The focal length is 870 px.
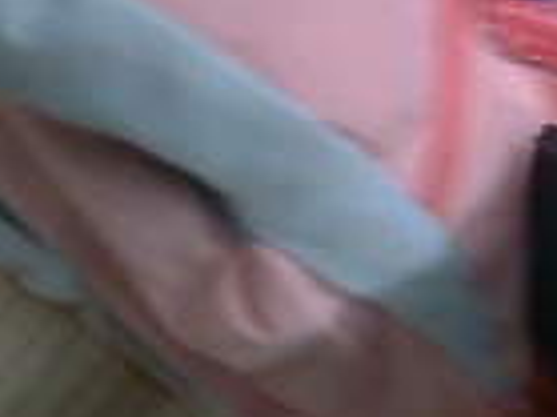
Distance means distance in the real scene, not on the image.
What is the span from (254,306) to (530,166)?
34mm

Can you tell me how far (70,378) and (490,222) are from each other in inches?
3.66

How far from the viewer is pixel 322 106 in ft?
0.304

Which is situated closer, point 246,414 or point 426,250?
point 426,250

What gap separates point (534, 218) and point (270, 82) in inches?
1.17

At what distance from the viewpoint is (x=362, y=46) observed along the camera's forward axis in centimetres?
9.6

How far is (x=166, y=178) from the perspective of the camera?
0.093 m

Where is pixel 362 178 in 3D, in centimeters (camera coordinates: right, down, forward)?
(0.9, -0.3, 9.5)

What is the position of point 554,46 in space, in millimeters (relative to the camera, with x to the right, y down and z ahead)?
(28, -17, 94)

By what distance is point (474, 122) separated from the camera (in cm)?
8.8

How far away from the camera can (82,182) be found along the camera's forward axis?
0.096m

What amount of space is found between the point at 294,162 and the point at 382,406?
37mm

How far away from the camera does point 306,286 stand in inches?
4.06

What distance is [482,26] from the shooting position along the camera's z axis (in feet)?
0.319

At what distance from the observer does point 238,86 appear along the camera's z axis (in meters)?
0.091

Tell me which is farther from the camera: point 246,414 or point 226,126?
point 246,414

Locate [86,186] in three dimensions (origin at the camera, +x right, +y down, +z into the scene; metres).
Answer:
(-0.022, -0.002, 0.096)

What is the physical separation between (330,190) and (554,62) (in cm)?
2.6

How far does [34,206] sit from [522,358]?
0.206 feet

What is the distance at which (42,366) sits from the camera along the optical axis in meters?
0.155
